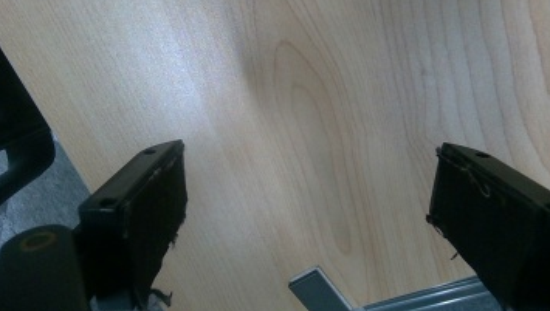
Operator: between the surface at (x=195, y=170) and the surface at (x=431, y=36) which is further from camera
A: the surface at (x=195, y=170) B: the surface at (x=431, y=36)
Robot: A: the surface at (x=195, y=170)
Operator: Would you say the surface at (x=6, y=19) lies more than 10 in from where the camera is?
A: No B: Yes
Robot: A: No
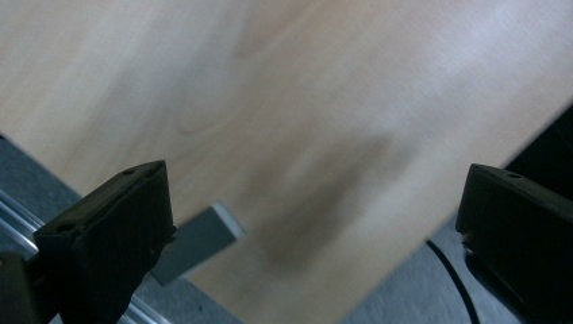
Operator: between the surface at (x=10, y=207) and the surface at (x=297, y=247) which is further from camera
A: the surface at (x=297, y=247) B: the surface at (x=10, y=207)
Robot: B: the surface at (x=10, y=207)
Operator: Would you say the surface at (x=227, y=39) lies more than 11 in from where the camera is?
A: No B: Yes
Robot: A: No
